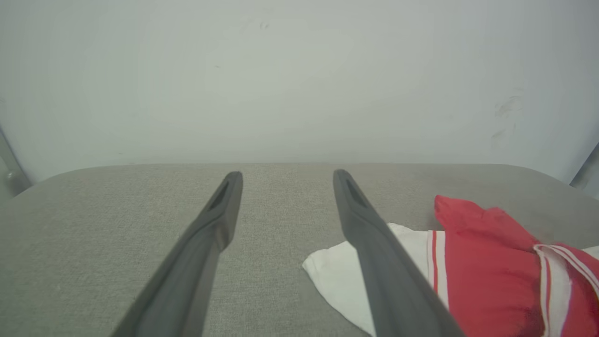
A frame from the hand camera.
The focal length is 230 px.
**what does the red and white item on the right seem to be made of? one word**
Fabric

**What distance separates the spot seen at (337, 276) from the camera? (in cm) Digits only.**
23.1

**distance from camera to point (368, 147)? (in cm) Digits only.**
67.7

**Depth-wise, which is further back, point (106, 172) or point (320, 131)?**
point (320, 131)

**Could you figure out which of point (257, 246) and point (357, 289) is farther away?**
point (257, 246)

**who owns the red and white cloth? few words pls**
Can't tell from the photo.

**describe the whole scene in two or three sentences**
Two dark gripper fingers reach in from the bottom over a plain grey surface. A crumpled red and white cloth item lies at the lower right, partly behind the right finger and running out of frame. A pale, mostly blank wall or panel fills the background.

